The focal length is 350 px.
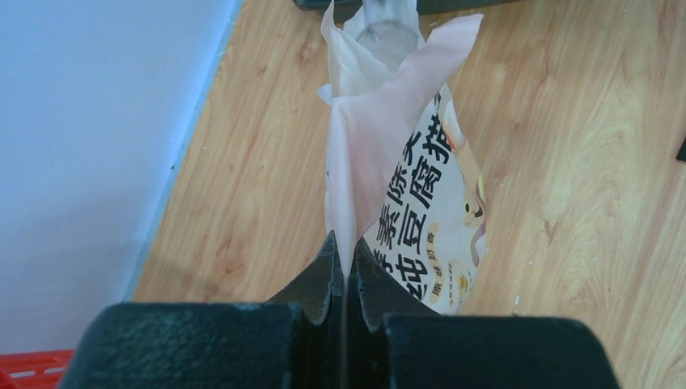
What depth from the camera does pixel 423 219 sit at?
21.2cm

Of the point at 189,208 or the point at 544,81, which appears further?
the point at 189,208

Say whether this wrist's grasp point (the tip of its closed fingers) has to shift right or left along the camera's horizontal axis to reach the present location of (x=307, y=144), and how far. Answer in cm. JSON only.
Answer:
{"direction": "left", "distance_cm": 5.4}

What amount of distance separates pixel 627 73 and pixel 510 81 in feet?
0.343

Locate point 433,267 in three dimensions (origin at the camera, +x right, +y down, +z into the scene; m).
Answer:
(0.052, 0.043, 0.218)

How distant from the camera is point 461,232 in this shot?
0.795 ft

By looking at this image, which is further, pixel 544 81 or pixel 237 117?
pixel 237 117

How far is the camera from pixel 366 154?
124 mm

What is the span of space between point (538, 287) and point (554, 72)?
220 millimetres

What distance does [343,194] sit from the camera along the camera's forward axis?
0.115m

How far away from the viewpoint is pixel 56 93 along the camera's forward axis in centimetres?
40.3

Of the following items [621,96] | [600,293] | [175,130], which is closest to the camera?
[600,293]

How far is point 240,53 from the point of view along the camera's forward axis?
534 mm

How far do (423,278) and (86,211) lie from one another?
48.0 cm

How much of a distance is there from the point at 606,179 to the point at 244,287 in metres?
0.422

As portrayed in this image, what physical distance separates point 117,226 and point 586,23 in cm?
64.9

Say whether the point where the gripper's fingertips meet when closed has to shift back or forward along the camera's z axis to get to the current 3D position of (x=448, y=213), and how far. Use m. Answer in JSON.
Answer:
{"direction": "forward", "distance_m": 0.080}

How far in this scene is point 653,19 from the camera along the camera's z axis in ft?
1.104

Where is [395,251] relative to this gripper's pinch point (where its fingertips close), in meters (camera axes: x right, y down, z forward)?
(0.027, 0.012, 0.042)

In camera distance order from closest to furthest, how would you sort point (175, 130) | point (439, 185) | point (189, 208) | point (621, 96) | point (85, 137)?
point (439, 185), point (621, 96), point (85, 137), point (189, 208), point (175, 130)

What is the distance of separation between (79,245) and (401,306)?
1.812 feet

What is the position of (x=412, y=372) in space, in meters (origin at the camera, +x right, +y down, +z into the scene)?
(0.006, 0.015, 0.030)

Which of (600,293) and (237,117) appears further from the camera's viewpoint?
(237,117)

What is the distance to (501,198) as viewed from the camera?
0.359 m

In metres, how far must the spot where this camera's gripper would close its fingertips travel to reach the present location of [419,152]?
0.078

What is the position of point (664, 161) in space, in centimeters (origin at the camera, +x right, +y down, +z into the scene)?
(28.5, -3.3, 31.2)

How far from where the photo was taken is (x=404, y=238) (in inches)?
7.82
